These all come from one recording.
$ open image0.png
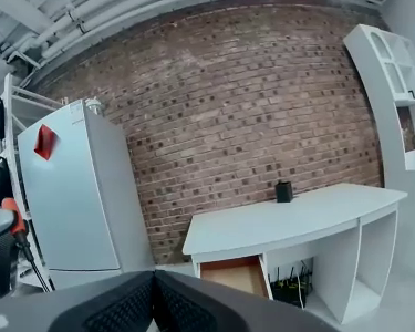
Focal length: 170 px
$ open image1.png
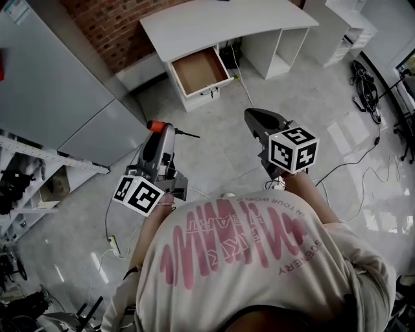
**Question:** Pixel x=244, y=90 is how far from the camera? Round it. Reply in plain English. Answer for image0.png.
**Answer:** The camera is 1.3 m from pixel x=244, y=90.

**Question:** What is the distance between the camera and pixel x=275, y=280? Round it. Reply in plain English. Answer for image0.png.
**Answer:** About 1.2 m from the camera.

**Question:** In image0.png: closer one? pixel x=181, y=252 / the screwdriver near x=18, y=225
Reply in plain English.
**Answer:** The screwdriver near x=18, y=225 is closest.

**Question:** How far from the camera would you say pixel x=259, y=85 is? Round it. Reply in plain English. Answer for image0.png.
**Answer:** It's about 1.3 m away.

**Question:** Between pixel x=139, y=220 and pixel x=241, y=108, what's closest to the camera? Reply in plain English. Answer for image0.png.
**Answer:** pixel x=139, y=220

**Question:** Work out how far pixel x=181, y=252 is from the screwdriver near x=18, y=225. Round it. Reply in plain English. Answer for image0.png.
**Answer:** 1.3 m

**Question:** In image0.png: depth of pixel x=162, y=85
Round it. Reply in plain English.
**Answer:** The depth is 1.3 m.

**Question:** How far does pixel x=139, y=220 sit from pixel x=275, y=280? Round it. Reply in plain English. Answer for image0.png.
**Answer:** Straight line: 1.2 m.

